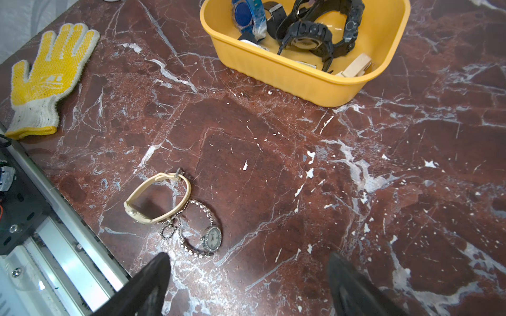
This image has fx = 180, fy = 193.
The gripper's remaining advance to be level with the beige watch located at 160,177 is 13 centimeters.
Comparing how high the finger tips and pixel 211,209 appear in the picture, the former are lower.
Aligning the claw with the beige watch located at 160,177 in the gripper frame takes 11 centimeters to the left and 3 centimeters down.
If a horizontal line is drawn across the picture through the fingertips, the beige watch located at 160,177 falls above it.
